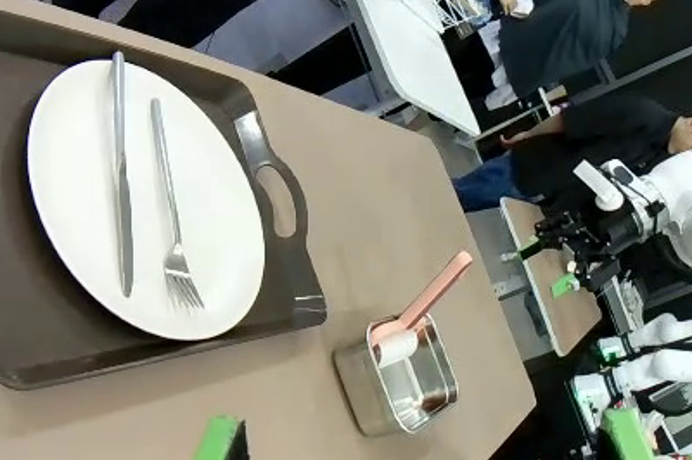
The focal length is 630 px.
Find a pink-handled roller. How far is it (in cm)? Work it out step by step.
Location: (461, 261)
Edge pixels: (372, 347), (471, 259)
Apparent span = sqrt((471 - 372)**2 + (347 - 259)**2) = 132 px
Actual span ~ 14.2 cm
Depth = focal length * actual span / apparent span = 630 * 14.2 / 132 = 67.8 cm
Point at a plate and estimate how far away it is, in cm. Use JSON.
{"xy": [73, 184], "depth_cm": 41.6}
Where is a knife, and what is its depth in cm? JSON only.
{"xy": [118, 59], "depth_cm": 48.2}
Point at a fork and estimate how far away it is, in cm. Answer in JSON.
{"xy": [184, 296], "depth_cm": 48.3}
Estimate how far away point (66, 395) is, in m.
0.36
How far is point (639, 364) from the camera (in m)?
2.06
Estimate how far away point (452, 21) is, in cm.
195.8
